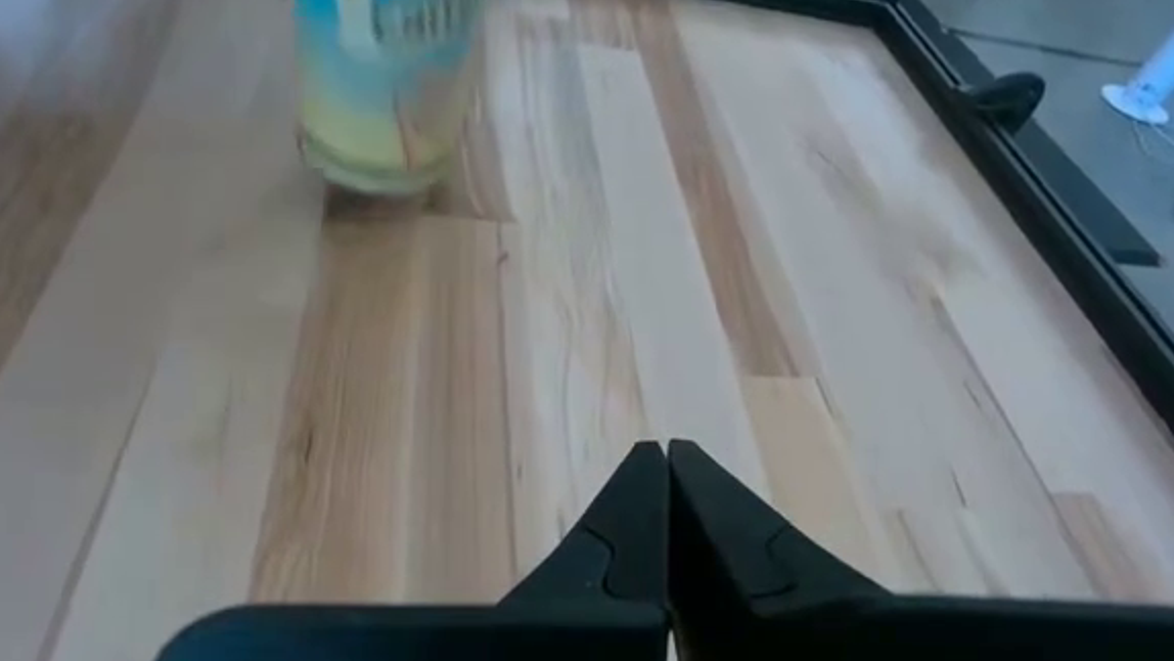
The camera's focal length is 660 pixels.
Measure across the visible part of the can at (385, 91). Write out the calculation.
Physical span ≈ 6.9 cm
Edge pixels: (301, 91), (471, 91)
Span in the image = 471 - 301 = 170 px
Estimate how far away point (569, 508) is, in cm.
23.0
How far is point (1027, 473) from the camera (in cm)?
28.6
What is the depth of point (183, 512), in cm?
20.1
